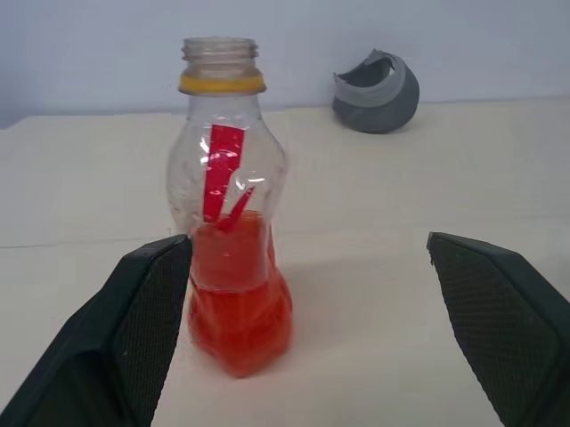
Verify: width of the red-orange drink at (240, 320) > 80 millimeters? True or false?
False.
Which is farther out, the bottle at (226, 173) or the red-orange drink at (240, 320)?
red-orange drink
